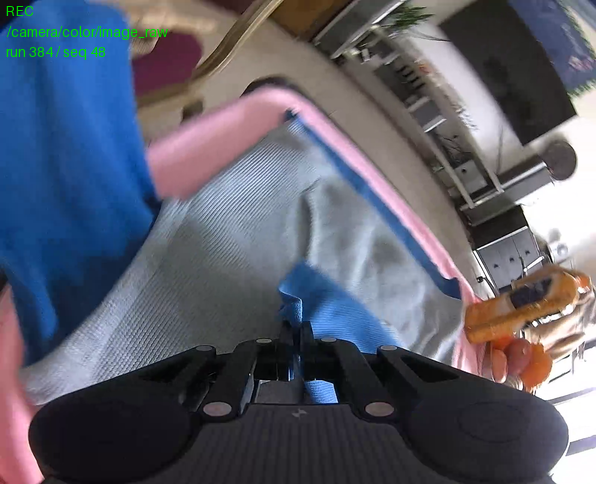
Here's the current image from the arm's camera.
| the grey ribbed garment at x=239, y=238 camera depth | 0.226 m |
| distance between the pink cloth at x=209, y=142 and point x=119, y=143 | 0.121 m |
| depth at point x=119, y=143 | 0.132 m |
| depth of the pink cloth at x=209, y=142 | 0.243 m |
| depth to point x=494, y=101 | 1.505 m |
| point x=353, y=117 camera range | 1.478 m |
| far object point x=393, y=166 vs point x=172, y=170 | Point x=393, y=166 |
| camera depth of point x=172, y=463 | 0.041 m |
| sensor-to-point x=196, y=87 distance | 0.265 m |
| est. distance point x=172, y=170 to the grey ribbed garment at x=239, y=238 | 0.083 m |
